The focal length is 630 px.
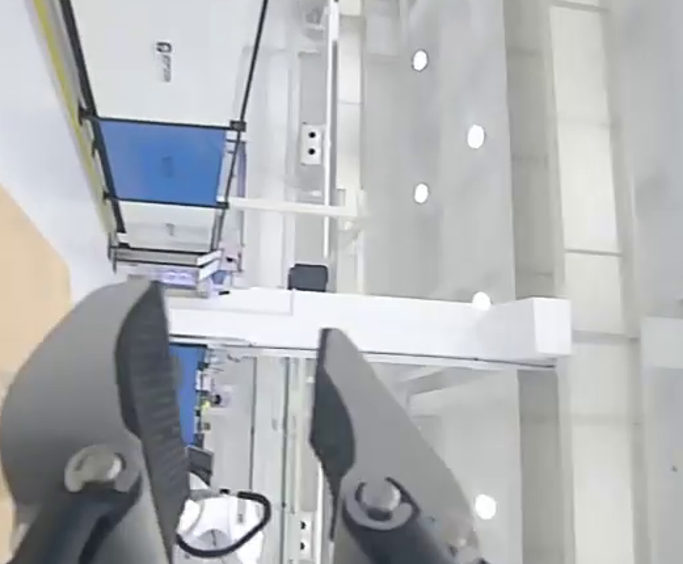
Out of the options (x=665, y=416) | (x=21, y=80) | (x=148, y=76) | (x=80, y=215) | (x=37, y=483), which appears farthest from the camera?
(x=665, y=416)

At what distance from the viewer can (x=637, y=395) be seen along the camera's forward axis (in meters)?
5.562

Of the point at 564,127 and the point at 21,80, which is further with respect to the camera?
the point at 564,127

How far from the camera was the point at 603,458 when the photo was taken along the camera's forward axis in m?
5.403

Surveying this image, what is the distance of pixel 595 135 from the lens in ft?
18.745

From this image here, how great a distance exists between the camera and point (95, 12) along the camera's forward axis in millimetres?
3240

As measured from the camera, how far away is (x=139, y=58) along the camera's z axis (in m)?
3.601

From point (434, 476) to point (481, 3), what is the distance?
275.02 inches

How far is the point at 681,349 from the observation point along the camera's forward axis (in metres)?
5.165

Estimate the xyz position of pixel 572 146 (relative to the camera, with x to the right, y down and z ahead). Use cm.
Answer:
(189.5, -111.3, 563.4)

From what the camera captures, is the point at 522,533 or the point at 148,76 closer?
the point at 148,76

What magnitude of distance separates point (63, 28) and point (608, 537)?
17.891 feet

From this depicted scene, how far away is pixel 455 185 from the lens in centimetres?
650.3

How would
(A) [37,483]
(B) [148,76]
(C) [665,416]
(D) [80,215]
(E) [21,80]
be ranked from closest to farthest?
1. (A) [37,483]
2. (E) [21,80]
3. (B) [148,76]
4. (D) [80,215]
5. (C) [665,416]

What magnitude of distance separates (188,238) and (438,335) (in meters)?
2.515

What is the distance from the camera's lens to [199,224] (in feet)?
18.830

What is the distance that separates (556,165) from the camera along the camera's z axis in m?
5.606

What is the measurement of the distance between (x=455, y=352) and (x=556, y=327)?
2.740 ft

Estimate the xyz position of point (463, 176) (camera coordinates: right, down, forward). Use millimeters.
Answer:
(1164, -1008, 6431)

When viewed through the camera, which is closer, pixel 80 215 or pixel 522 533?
pixel 80 215

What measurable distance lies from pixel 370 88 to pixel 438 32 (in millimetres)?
864

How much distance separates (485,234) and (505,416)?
5.549 ft

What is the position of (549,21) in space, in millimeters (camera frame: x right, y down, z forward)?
(1750, -2206, 5808)
